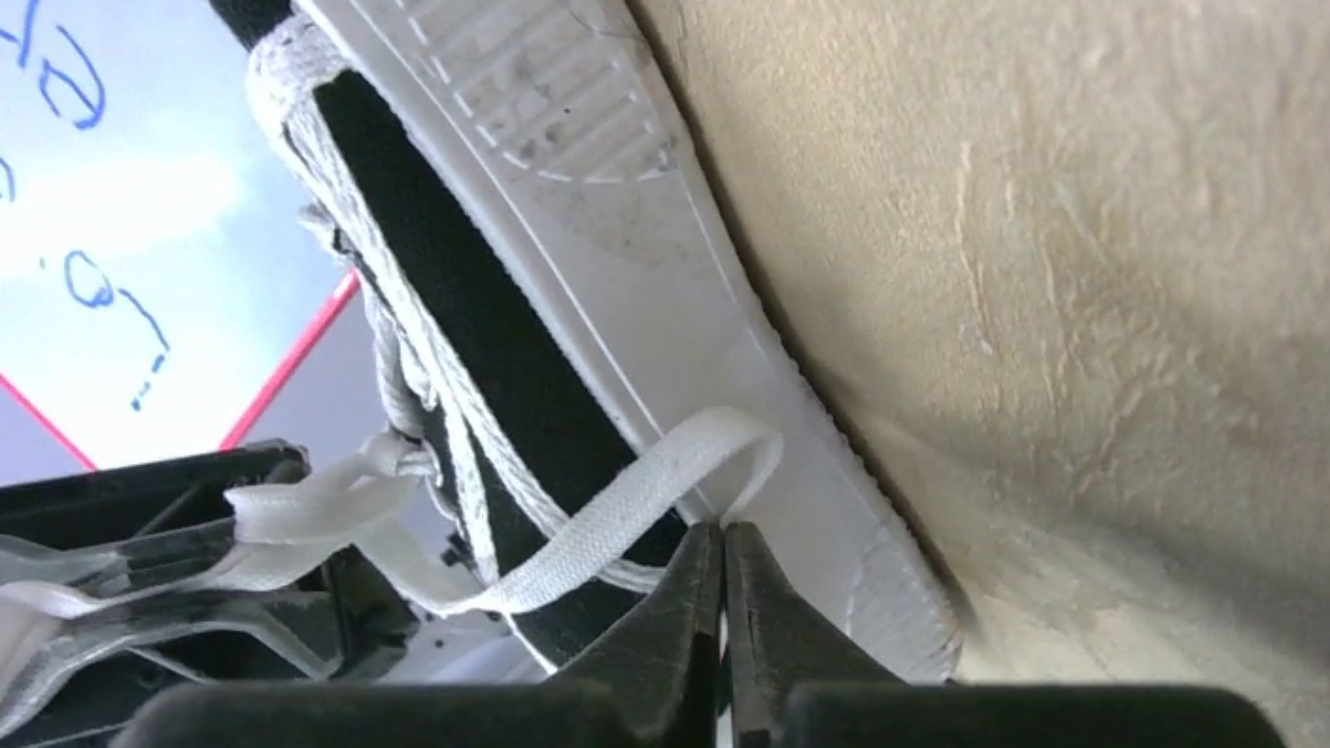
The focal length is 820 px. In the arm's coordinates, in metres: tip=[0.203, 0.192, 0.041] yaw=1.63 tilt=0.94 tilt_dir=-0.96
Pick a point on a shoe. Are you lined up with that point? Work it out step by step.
Shoe: at (469, 119)
Where the gripper would land, going straight down: (797, 471)
Offset right in the picture ≈ -0.057 m
Offset up in the picture ≈ 0.056 m
Picture right, in the arm's axes = (cos(yaw), sin(yaw)) = (cos(1.63), sin(1.63)) = (-0.059, 0.998)
Picture up, in the arm's axes = (-sin(yaw), cos(yaw)) = (-0.998, -0.059)
Move = offset right · picture right + offset up · picture up = -0.057 · (-0.059, 0.998) + 0.056 · (-0.998, -0.059) = (-0.053, -0.060) m
New position = tip + move = (0.203, 0.192) + (-0.053, -0.060) = (0.150, 0.132) m
Distance to move = √((-0.053)² + (-0.060)²) = 0.080 m
Lined up (within 0.02 m)? 0.080 ≥ 0.02, so no
